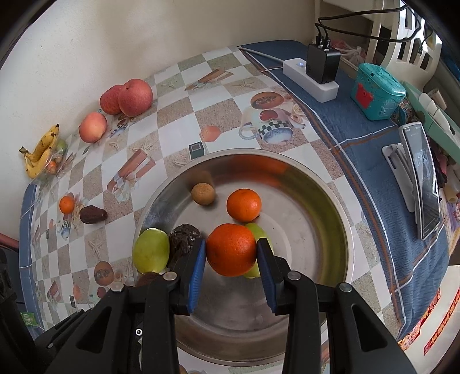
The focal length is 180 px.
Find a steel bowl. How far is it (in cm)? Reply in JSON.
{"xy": [232, 327], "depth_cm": 15.8}
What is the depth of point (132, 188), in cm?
24.1
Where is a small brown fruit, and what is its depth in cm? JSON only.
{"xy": [203, 194], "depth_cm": 19.6}
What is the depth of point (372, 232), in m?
0.161
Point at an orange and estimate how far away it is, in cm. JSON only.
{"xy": [230, 246], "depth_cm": 11.2}
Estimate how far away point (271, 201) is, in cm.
19.8
